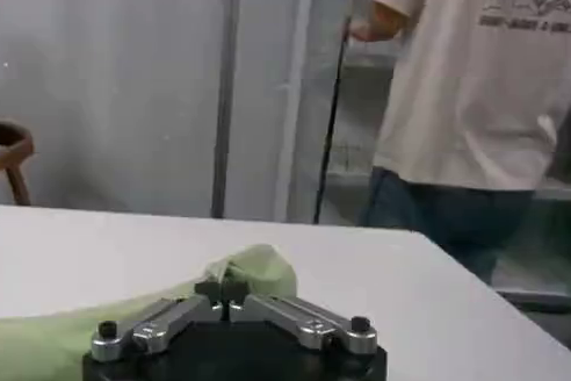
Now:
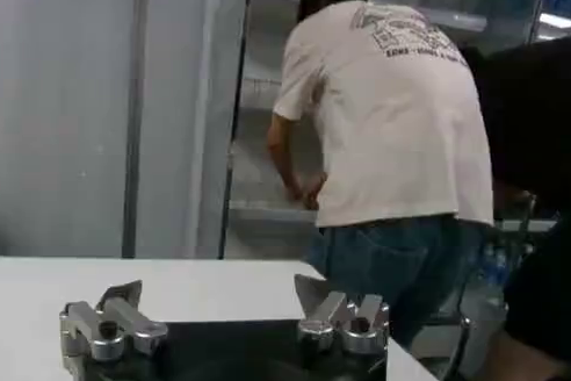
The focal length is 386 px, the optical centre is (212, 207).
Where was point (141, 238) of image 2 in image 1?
[230, 201]
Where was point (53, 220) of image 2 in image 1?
[149, 180]
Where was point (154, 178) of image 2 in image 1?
[245, 140]
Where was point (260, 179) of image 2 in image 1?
[358, 144]
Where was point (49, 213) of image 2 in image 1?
[145, 173]
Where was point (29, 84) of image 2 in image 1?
[128, 48]
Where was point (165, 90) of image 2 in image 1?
[259, 48]
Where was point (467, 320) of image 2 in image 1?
out of view
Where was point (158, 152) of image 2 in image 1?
[250, 114]
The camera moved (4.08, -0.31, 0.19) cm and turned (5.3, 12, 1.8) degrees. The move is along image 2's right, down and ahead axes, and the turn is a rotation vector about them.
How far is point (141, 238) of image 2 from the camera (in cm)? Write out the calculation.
Match in image 1: (230, 201)
Lens distortion: small
With the camera's turn undone = (230, 201) rotated by (-5.3, -12, -1.8) degrees = (149, 238)
Parallax in x = 149 − 141 = 8 px, too small to triangulate
Depth ≈ 190.1 cm
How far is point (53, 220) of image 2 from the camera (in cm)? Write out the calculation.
Match in image 1: (149, 180)
Lens distortion: small
With the camera's turn undone = (149, 180) rotated by (-5.3, -12, -1.8) degrees = (62, 219)
Parallax in x = 62 − 53 = 9 px, too small to triangulate
Depth ≈ 180.5 cm
